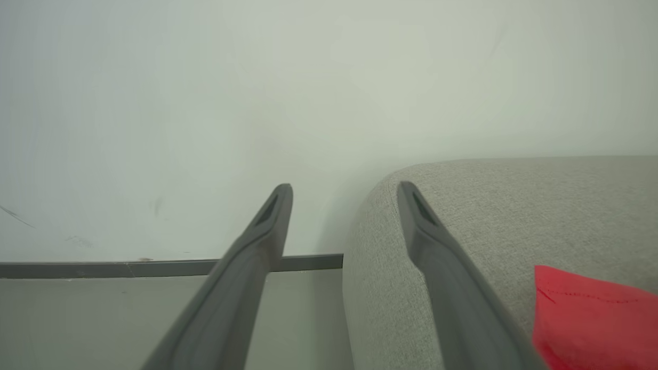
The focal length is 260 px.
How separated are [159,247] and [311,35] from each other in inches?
18.25

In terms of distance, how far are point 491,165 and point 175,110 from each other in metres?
0.41

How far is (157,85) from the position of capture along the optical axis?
1.074ft

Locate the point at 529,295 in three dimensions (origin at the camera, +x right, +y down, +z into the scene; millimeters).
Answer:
(130, 72, 165)

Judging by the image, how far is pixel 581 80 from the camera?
1.196 ft

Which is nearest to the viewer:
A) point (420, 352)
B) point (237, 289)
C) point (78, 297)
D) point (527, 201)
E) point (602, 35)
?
point (237, 289)

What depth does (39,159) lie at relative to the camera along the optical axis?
36.9 centimetres

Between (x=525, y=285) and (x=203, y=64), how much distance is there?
1.269ft

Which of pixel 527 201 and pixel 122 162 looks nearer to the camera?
pixel 527 201

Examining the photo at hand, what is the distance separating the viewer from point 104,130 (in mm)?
355

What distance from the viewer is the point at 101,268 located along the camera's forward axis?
51.2cm

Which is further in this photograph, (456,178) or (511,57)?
(511,57)

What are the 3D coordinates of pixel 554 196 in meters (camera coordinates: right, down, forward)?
(0.216, 0.012, 0.243)

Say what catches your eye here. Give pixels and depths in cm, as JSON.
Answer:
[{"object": "dark skirting strip", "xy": [96, 268], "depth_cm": 51.2}, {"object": "grey woven seat", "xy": [522, 204], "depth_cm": 23.6}, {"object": "grey-green floor", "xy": [70, 327], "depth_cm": 44.0}, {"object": "plain pale wall", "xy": [330, 71], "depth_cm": 33.6}]

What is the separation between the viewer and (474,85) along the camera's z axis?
0.36 meters

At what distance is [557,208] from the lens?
0.23 meters

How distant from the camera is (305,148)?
0.40 m

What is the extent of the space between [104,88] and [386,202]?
38.0cm
